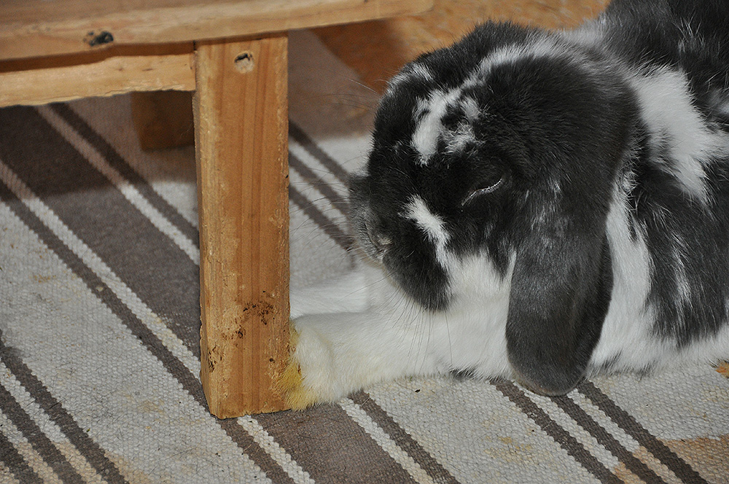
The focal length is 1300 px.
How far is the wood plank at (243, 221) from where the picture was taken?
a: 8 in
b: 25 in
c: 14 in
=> b
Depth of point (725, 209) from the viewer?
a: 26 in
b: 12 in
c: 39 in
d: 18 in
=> a
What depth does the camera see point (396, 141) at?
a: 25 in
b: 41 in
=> a
